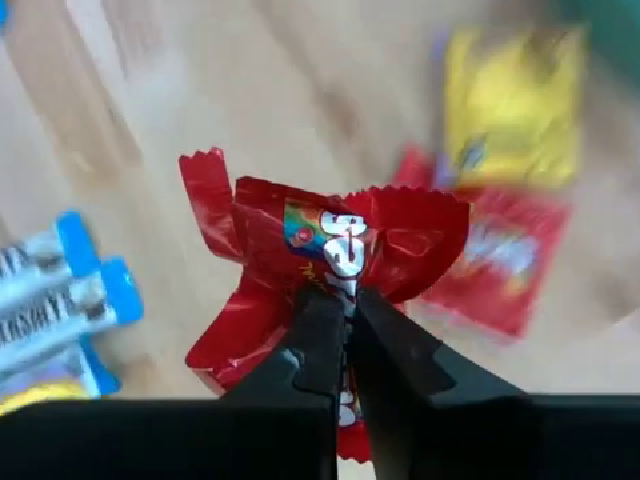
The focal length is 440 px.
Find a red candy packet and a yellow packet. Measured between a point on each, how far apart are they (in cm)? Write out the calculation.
Red candy packet: pixel (488, 288), depth ≈ 20.6 cm
Yellow packet: pixel (511, 78), depth ≈ 20.3 cm
Difference in the image plane ≈ 10.0 cm
Depth difference = 20.6 - 20.3 = 0.3 cm
Distance = √(difference in the image plane² + depth difference²) = √(10.0² + 0.3²) = 10.0 cm
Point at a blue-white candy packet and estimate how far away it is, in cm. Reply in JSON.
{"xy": [76, 360], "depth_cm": 21.5}
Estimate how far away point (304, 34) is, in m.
0.24
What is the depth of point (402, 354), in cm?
7.1
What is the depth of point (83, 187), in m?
0.24
